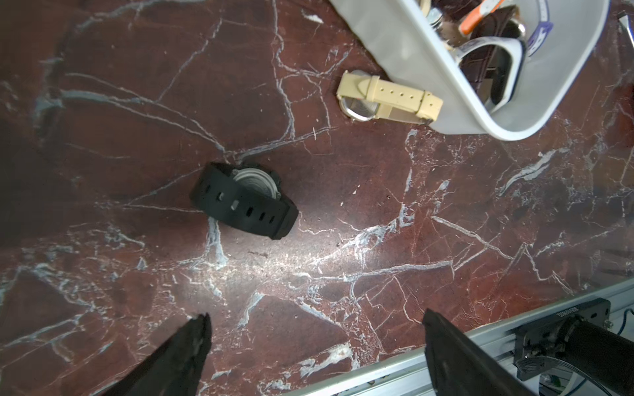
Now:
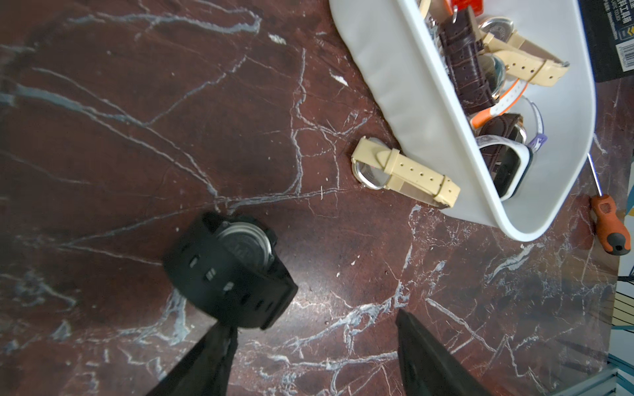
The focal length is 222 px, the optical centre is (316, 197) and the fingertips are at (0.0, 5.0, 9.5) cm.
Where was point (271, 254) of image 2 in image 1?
[277, 191]
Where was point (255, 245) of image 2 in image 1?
[261, 183]
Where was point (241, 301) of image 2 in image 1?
[247, 213]
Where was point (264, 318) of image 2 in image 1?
[272, 229]
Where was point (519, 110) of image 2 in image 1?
[513, 1]
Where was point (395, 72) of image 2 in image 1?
out of view
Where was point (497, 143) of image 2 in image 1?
[484, 45]
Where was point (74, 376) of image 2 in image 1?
[158, 293]
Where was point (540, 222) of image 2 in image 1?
[537, 119]
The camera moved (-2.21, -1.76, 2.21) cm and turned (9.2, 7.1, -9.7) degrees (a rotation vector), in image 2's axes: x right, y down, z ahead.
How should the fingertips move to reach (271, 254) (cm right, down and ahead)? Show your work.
Match in image 1: (277, 191)
Lens distortion: small, but non-square pixels can throw off triangulation
Depth by eye ≈ 13.7 cm
Right of the camera ≈ -2.8 cm
Down from the camera ≈ 3.3 cm
From the fingertips = (right, down, depth) - fingertips = (-2.8, 3.3, 13.7) - (0.0, 5.0, 9.5) = (-2.8, -1.7, 4.2) cm
Between the fingers? no
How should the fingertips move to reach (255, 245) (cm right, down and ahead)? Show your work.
Match in image 1: (261, 183)
Lens distortion: small, but non-square pixels can throw off triangulation
Depth by eye ≈ 13.1 cm
Right of the camera = (x - centre x) * depth / focal length = (255 - 316) * 13.1 / 222 = -3.6 cm
Down from the camera = (y - centre y) * depth / focal length = (245 - 197) * 13.1 / 222 = 2.8 cm
From the fingertips = (right, down, depth) - fingertips = (-3.6, 2.8, 13.1) - (0.0, 5.0, 9.5) = (-3.6, -2.2, 3.6) cm
Between the fingers? no
